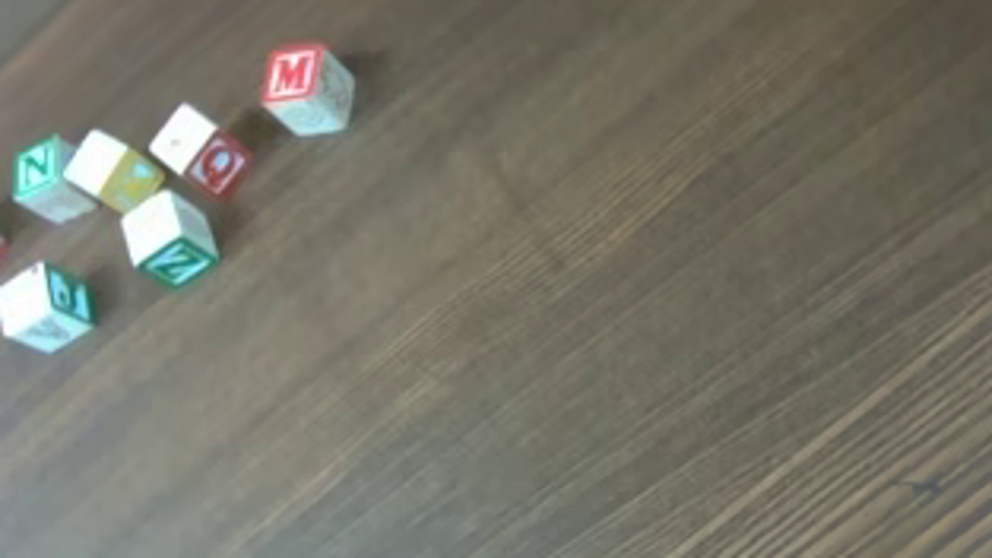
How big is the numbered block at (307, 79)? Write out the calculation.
True size ≈ 4.1 cm
Edge pixels: (307, 45), (307, 134)
Size in the image = 134 − 45 = 89 px
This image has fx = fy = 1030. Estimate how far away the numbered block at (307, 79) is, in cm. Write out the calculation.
Distance from the camera = focal length × true size / size in the image = 1030 × 4.1 / 89 = 47.4 cm
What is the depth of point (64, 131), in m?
0.574
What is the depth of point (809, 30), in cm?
43.7
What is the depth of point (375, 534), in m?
0.436
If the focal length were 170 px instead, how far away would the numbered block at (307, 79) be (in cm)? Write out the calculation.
Distance from the camera = focal length × true size / size in the image = 170 × 4.1 / 89 = 7.8 cm
